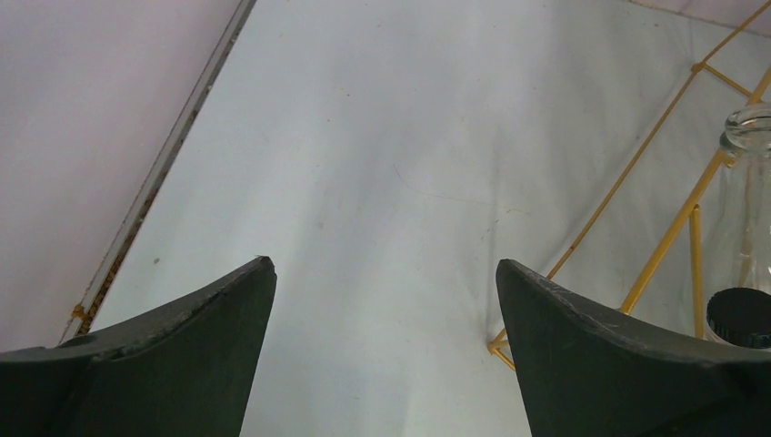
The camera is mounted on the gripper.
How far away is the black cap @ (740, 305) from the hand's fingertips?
Close to 6.9in.
